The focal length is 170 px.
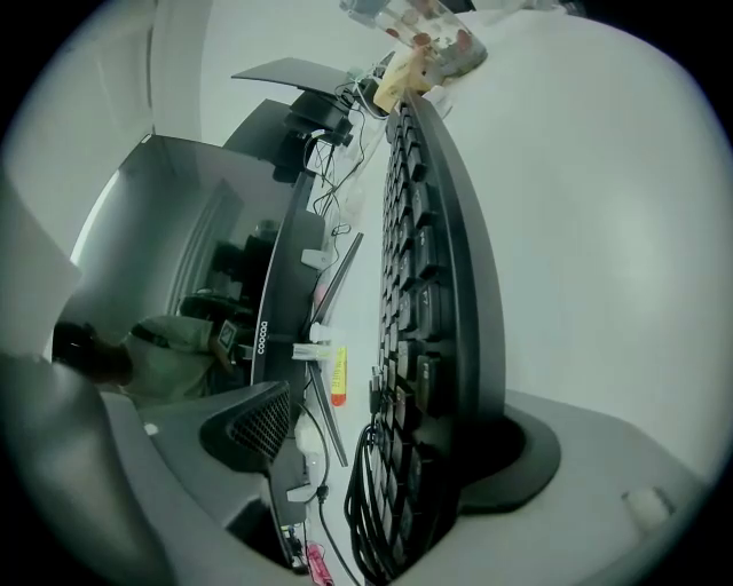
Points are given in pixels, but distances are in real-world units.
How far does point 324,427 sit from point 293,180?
0.45 meters

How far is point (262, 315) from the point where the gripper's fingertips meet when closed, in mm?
177

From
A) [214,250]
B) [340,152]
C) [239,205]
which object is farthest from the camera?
[340,152]

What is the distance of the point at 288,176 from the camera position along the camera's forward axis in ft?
0.91

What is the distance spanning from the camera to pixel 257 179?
0.24 meters

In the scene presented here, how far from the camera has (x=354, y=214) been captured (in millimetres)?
291

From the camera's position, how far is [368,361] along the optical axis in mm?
185

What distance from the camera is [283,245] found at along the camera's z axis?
0.842 ft

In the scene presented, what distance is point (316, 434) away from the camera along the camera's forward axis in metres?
0.24

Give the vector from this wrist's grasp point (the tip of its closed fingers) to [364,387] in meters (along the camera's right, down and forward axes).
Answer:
(0.005, 0.051, 0.075)

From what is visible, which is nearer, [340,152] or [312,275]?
[312,275]

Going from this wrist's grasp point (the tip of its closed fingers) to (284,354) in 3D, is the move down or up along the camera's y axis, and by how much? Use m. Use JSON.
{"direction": "down", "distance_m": 0.055}

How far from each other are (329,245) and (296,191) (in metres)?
0.13

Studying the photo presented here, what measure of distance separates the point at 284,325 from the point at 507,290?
0.32 meters

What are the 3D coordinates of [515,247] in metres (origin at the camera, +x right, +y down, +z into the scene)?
(0.086, -0.027, 0.080)

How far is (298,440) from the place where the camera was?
0.24 meters

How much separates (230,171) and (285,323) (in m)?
0.29

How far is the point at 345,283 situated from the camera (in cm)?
26.7

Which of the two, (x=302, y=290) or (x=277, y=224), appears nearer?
(x=277, y=224)

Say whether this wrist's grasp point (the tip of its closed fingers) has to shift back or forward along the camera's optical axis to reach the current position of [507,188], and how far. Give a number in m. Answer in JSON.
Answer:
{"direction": "back", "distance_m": 0.023}

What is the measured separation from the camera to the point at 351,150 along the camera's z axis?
37.5 centimetres

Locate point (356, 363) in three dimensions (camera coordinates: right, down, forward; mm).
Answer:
(-12, 84, 203)

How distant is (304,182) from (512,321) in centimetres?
38.4

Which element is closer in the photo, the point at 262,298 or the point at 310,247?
the point at 262,298

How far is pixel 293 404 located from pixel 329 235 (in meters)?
0.38

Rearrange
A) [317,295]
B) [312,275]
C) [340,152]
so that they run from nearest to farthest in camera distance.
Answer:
1. [317,295]
2. [312,275]
3. [340,152]

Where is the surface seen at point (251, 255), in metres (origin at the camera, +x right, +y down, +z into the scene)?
(-0.170, -0.058, 0.223)
